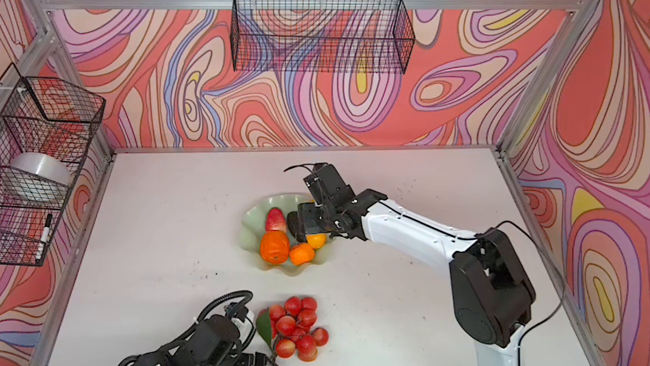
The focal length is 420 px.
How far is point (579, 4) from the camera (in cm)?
92.7
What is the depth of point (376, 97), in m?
1.158
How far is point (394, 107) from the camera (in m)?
1.180
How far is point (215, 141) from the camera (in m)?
1.259
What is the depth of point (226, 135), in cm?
124.5
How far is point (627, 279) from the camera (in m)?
0.828
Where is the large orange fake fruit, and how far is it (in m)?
(274, 245), 0.960 m
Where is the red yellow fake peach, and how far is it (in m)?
(275, 220), 1.019 m
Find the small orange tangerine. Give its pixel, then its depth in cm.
(299, 253), 95.7 cm
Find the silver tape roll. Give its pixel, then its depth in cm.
(34, 170), 75.8 cm
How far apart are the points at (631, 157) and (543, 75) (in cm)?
34.8
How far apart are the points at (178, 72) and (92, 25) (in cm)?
22.0
